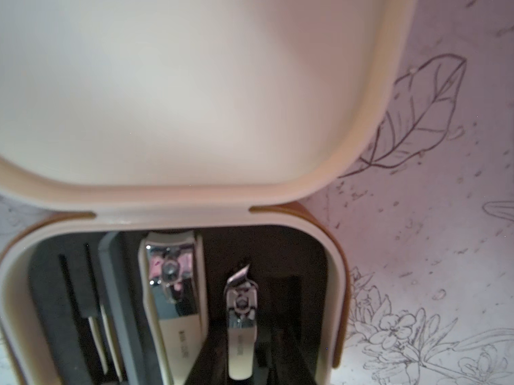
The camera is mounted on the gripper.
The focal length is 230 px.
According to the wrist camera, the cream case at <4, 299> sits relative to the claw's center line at 3 cm up.
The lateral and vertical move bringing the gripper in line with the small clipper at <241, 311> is 0 cm to the left and 2 cm up.
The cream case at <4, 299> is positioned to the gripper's left.
